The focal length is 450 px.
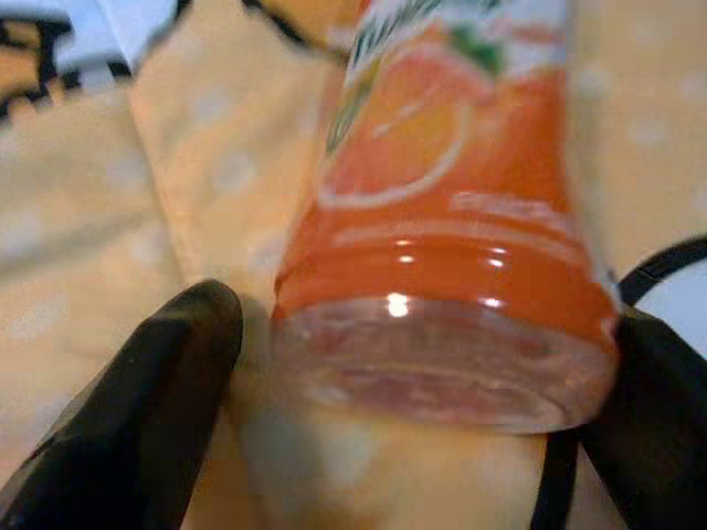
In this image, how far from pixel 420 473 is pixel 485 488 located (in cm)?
1.3

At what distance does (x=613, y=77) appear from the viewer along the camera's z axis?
126mm

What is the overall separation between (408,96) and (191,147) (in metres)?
0.066

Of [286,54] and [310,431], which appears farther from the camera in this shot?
[286,54]

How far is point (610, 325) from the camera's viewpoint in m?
0.070

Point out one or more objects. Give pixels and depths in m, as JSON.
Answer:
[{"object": "orange-drink bottle", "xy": [452, 222], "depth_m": 0.064}]

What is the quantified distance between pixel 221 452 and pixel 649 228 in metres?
0.107

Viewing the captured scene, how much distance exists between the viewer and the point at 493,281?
6.1 cm

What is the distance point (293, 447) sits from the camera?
0.291 feet

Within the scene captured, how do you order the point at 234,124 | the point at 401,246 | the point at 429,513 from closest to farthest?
the point at 401,246 → the point at 429,513 → the point at 234,124

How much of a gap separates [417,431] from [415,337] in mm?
32

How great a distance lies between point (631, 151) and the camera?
0.115 metres

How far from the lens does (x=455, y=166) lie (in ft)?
0.224

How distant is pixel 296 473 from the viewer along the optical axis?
0.286 ft

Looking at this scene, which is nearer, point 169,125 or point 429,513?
point 429,513

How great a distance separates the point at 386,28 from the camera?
0.299ft

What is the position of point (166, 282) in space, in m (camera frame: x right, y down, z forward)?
(-0.043, 0.005, 0.103)

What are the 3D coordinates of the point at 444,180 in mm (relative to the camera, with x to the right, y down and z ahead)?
(14, -12, 68)
